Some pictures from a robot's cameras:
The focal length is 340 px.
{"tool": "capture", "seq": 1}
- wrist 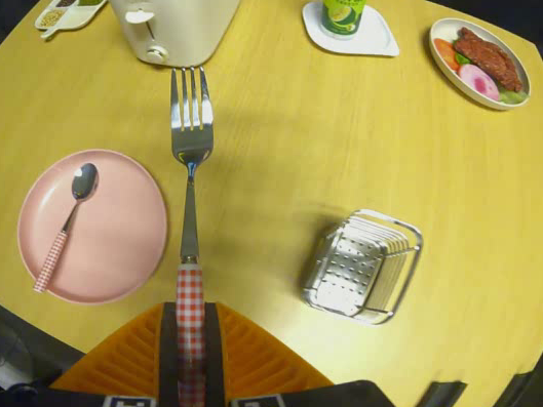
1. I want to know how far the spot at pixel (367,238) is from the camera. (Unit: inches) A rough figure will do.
13
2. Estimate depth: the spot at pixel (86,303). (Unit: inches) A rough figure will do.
13
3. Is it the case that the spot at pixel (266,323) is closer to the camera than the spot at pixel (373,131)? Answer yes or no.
Yes
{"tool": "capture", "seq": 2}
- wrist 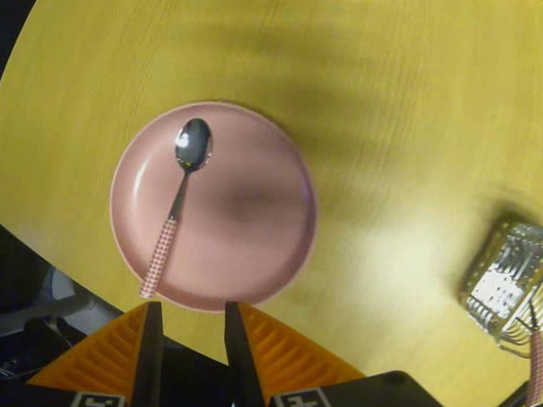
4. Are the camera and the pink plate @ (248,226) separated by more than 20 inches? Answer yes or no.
No
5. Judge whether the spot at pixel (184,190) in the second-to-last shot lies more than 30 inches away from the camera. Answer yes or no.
No
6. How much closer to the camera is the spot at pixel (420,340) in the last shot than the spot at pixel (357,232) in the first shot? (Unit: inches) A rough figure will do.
3
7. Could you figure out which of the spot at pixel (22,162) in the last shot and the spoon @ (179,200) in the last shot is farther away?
spot at pixel (22,162) in the last shot
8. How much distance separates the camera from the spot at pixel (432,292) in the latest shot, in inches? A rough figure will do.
11
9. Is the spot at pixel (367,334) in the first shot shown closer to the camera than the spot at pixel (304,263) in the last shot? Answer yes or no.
No
